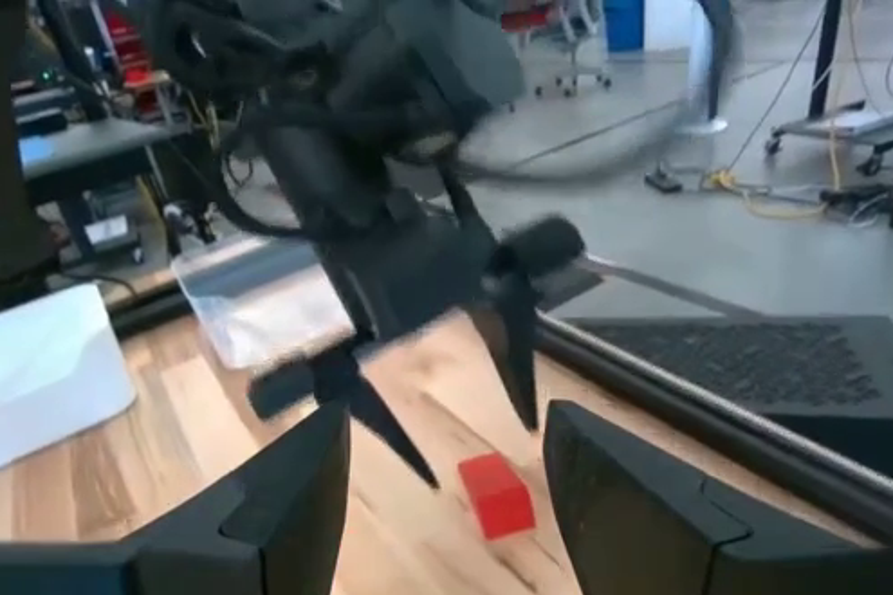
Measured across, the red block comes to 3.2 centimetres.
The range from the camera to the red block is 33.5 centimetres.
